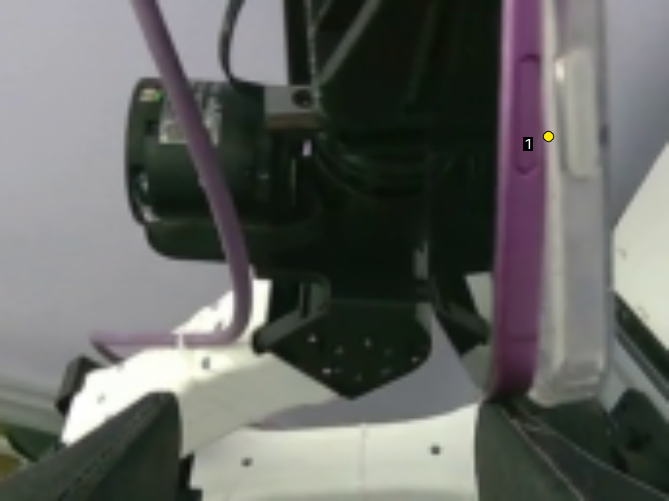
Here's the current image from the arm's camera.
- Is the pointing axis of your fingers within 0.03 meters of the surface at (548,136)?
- No
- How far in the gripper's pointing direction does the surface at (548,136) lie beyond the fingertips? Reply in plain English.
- The fingertips would draw level with the surface at (548,136) after a forward move of 0.015 meters.
